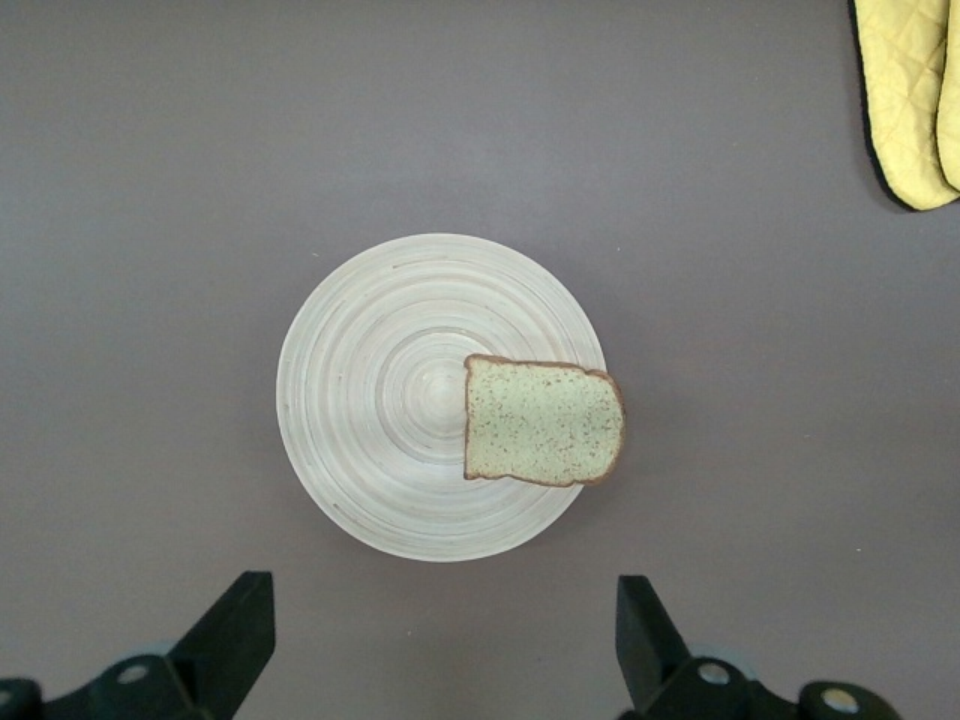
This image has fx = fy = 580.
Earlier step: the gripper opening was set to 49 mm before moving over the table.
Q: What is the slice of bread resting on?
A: A pale plate with ring patterns.
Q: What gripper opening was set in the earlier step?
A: 49 mm
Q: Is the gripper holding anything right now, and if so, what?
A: No, it's holding nothing.
Q: Could you work out how far sideways the hand has to go to line up with the bread at pixel <545, 422> in inches? Answer in JSON. Positive means right.
A: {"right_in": 2.5}
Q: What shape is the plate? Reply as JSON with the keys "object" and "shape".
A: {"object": "plate", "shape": "round"}
